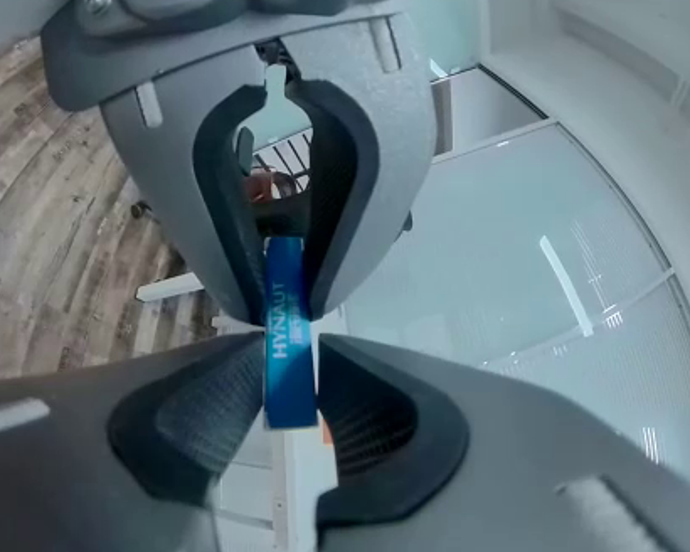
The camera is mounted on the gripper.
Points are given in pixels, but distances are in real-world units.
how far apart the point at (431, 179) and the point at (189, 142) 57.9 in
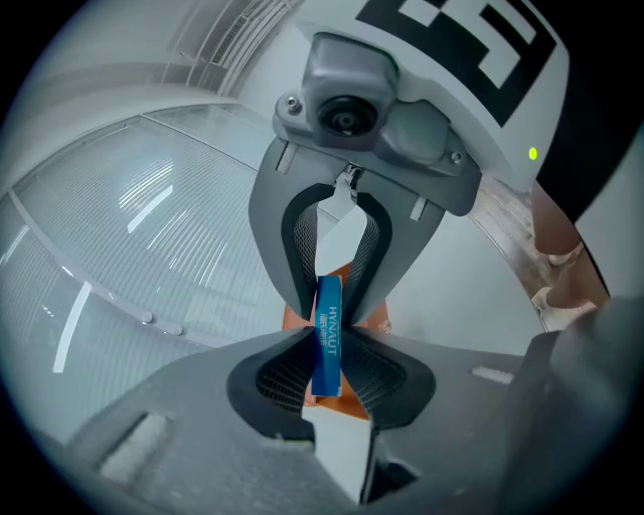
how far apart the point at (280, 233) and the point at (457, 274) 9.5 in
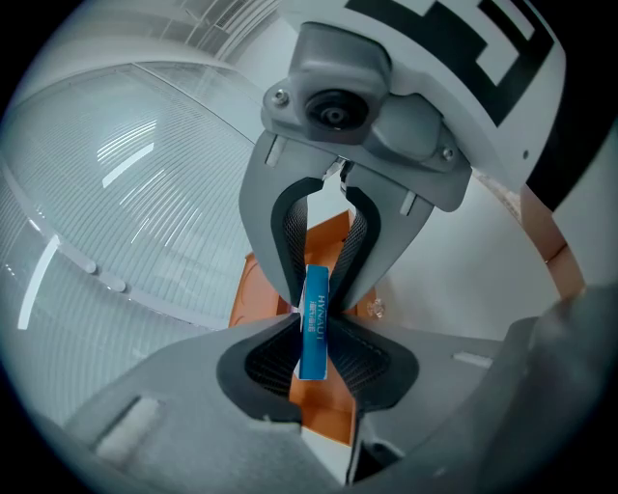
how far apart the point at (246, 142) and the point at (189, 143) 18.4 in
